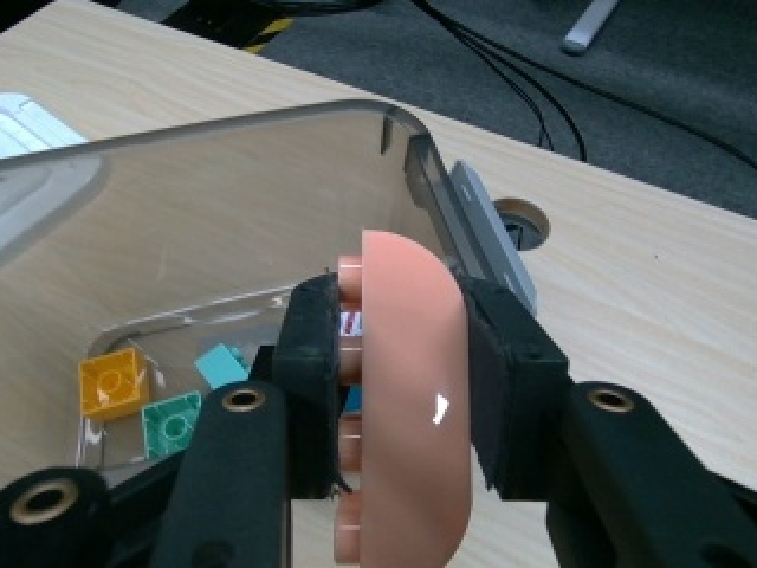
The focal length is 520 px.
the yellow brick at pixel column 112, row 382 how wide
Answer in centimetres.
Answer: 3.7
Which object lies further away from the lens, the peach rounded brick at pixel column 410, row 401 or the yellow brick at pixel column 112, row 382?
Answer: yellow brick
How far does the camera sit from the green brick at pixel column 171, row 424, in centimetres?
Answer: 27.7
